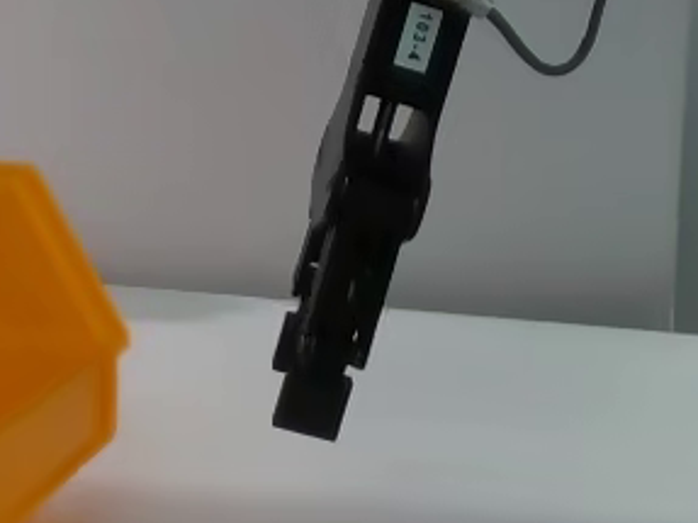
depth to the surface at (x=25, y=27)	81.5 cm
depth to the surface at (x=156, y=147)	81.9 cm
depth to the surface at (x=96, y=463)	57.0 cm
depth to the surface at (x=541, y=164)	78.8 cm
